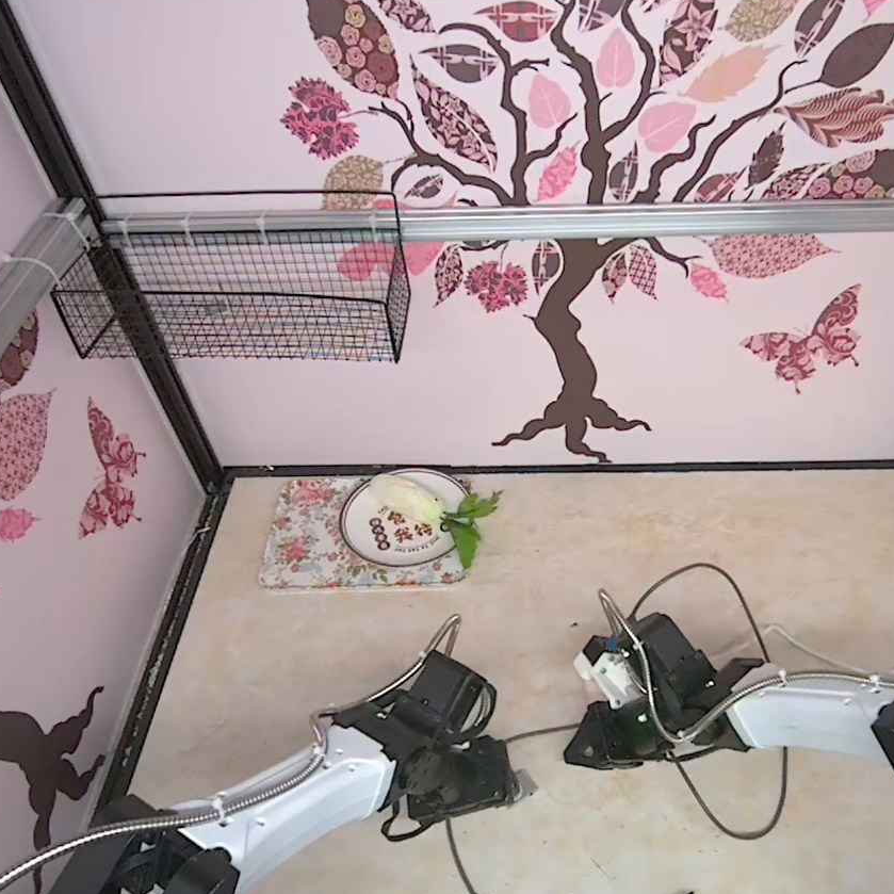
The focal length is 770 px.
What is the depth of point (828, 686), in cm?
60.1
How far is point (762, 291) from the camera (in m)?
1.061
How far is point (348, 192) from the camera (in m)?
0.934
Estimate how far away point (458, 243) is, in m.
0.994
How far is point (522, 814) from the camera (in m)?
0.883
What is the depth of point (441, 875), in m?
0.846
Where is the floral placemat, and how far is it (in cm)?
(305, 547), 113.3 cm
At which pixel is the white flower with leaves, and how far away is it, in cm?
(415, 494), 112.6 cm
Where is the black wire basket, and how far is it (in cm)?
(234, 265), 94.9 cm
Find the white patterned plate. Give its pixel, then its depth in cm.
(395, 518), 116.0 cm
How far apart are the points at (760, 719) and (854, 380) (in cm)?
71.9
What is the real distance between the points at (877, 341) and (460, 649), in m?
0.753
